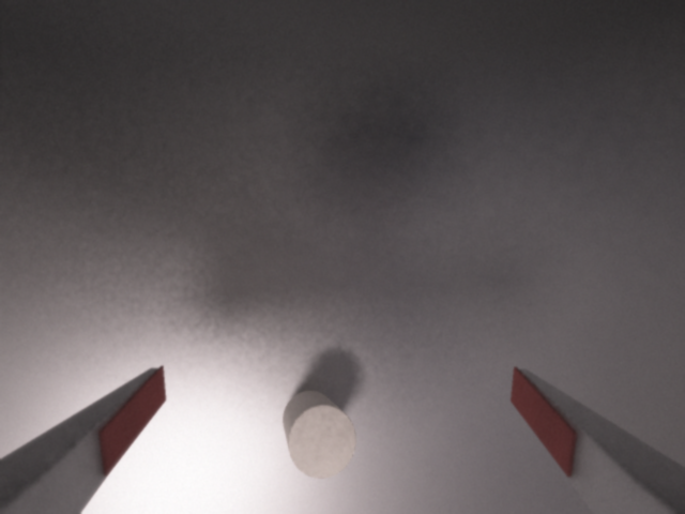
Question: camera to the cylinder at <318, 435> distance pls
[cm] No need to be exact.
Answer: 17 cm.

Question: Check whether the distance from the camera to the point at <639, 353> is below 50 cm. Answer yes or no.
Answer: Yes.

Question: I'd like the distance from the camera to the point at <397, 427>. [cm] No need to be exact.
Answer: 23 cm.

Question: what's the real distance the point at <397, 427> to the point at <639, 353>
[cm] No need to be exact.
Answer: 17 cm.

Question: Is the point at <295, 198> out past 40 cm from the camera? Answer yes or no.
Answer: No.

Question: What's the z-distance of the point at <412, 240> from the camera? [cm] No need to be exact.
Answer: 26 cm.

